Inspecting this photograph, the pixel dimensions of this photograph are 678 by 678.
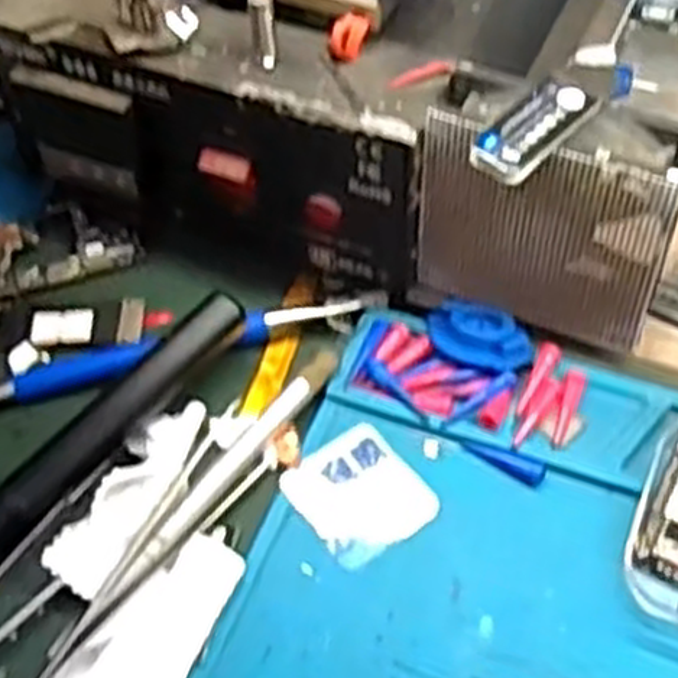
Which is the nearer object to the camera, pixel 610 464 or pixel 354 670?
pixel 354 670

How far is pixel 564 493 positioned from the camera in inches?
13.42

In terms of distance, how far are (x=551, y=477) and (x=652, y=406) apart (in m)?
0.043

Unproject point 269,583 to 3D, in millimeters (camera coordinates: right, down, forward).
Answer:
(-21, 73, 328)

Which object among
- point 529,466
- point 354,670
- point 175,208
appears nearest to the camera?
point 354,670

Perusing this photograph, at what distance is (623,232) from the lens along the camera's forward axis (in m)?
0.343

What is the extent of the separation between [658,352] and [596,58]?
0.107 m

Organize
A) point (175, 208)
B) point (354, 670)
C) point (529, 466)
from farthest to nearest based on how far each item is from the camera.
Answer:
point (175, 208)
point (529, 466)
point (354, 670)

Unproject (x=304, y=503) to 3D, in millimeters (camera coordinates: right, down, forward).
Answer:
(-11, 51, 343)

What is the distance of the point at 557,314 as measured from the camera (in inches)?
14.22

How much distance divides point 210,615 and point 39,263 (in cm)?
15.4

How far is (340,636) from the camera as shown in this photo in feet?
1.044

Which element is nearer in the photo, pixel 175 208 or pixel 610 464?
pixel 610 464

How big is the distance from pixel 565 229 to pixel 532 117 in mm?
43

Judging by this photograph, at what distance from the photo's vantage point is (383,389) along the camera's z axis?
0.361 metres

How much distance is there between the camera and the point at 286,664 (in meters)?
0.314

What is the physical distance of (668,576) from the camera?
1.050 feet

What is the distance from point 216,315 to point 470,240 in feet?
0.289

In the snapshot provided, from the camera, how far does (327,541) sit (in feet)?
1.101

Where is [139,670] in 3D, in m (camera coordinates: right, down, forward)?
(-0.057, 0.094, 0.313)

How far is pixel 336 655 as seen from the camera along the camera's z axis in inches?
12.41

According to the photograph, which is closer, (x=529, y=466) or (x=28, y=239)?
(x=529, y=466)

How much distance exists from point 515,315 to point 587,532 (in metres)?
0.077
